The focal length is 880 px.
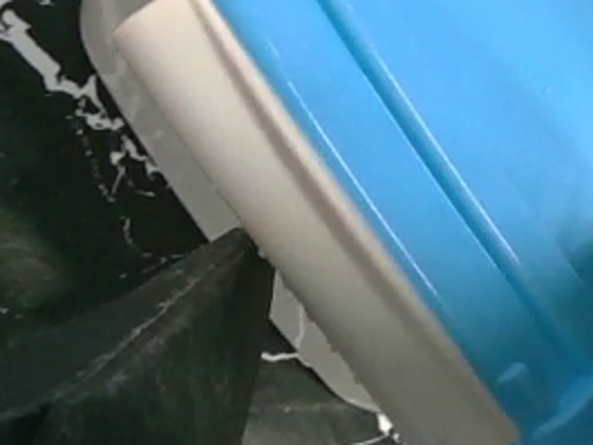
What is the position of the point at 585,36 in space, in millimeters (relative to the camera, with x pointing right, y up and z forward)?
(51, 33, 147)

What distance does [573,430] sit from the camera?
130 mm

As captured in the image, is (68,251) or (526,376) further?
(68,251)

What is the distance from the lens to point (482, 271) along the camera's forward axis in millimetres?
128

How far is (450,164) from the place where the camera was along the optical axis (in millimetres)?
128

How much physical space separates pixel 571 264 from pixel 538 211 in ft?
0.03

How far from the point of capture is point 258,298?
0.15 meters

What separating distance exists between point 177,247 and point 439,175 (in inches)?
7.24

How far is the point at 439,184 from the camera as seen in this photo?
0.421 ft

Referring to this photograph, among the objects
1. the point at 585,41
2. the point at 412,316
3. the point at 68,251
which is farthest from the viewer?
the point at 68,251

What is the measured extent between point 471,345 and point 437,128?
0.03 m

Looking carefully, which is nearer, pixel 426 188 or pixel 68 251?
pixel 426 188

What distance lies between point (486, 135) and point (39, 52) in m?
0.20

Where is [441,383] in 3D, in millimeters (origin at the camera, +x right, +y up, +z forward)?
(22, -24, 129)

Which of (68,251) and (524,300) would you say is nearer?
(524,300)

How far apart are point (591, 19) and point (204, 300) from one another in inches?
3.32

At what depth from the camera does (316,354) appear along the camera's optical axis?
12.31 inches

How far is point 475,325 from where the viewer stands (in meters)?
0.13

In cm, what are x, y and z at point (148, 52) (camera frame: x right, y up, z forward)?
(-2.0, 2.4, 12.6)

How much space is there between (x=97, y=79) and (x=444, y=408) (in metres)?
0.20

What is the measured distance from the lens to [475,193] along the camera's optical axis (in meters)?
0.13

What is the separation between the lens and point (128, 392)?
0.310 ft

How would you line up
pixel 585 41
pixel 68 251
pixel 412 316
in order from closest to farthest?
1. pixel 412 316
2. pixel 585 41
3. pixel 68 251
